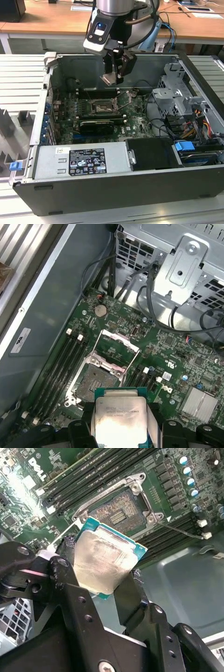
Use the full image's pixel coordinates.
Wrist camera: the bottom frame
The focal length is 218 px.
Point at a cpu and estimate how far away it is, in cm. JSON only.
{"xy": [107, 560], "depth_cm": 14.4}
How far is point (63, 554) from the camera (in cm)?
13.6
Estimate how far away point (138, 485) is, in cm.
25.3
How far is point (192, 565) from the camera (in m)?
0.282
